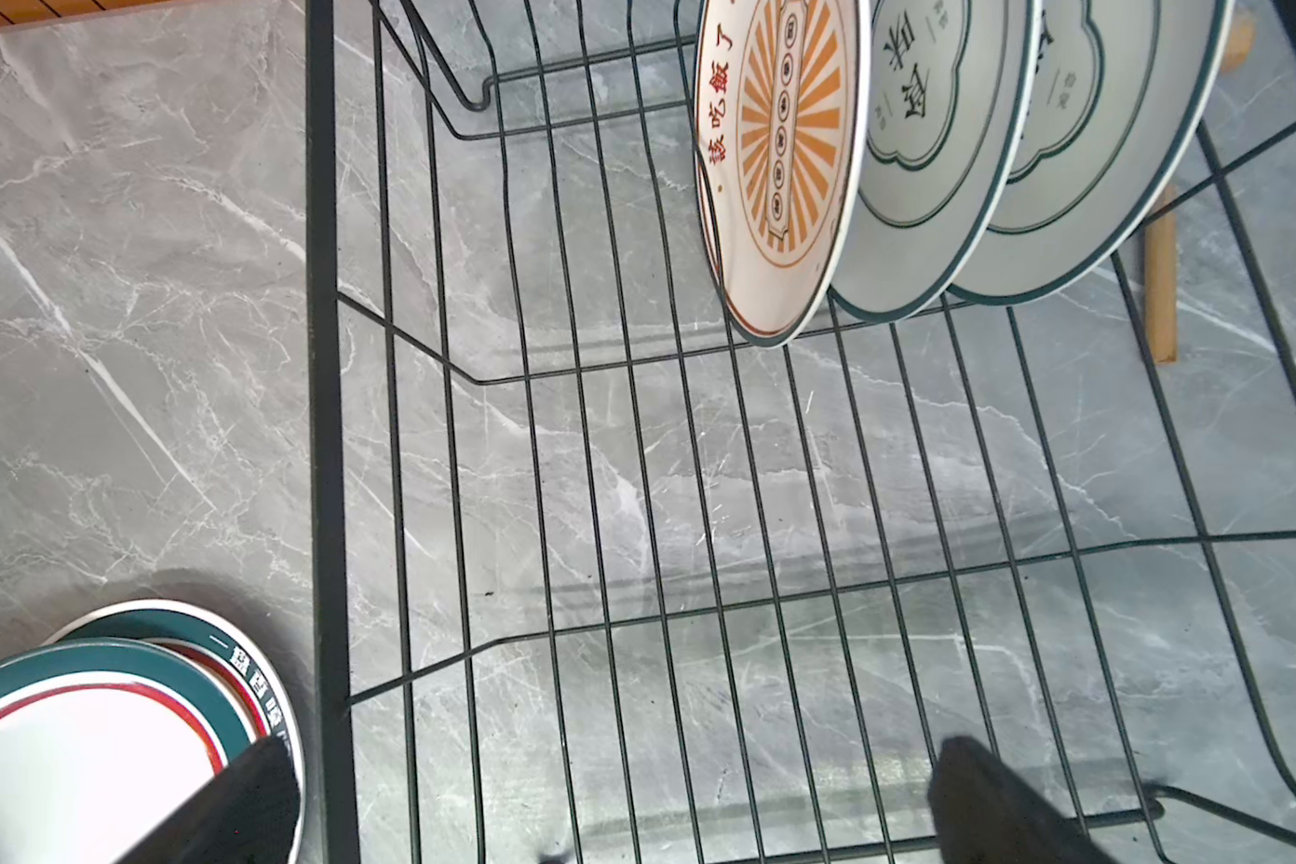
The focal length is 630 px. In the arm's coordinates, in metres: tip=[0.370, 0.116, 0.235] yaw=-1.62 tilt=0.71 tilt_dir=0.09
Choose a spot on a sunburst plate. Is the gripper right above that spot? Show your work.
Sunburst plate: pixel (784, 114)
Where the gripper would land: (670, 633)
Offset right in the picture: about 0.054 m
Offset up in the picture: about 0.188 m
Picture right, in the arm's axes = (cos(yaw), sin(yaw)) = (cos(-1.62), sin(-1.62)) = (-0.049, -0.999)
Picture up, in the arm's axes = (-sin(yaw), cos(yaw)) = (0.999, -0.049)
Move = offset right * picture right + offset up * picture up = 0.054 * (-0.049, -0.999) + 0.188 * (0.999, -0.049) = (0.185, -0.063) m
Goal = tip + move = (0.370, 0.116) + (0.185, -0.063) = (0.555, 0.053) m
Length of the move = sqrt(0.185^2 + (-0.063)^2) = 0.195 m
Lined up (within 0.02 m)? 0.195 >= 0.02, so no
